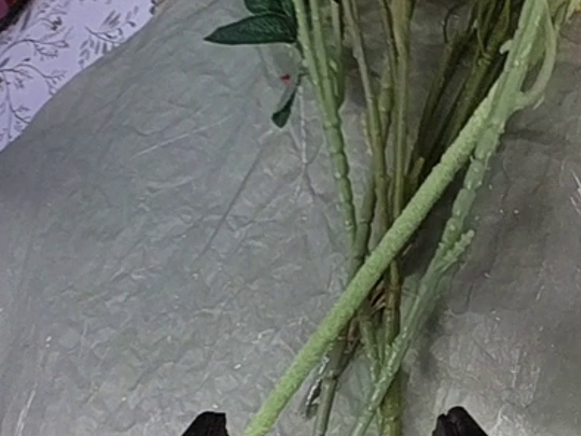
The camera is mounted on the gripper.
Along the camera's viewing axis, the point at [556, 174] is one hundred fifty-two millimetres out.
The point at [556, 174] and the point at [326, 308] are ninety-nine millimetres apart.
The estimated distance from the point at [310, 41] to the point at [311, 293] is ninety-nine millimetres.
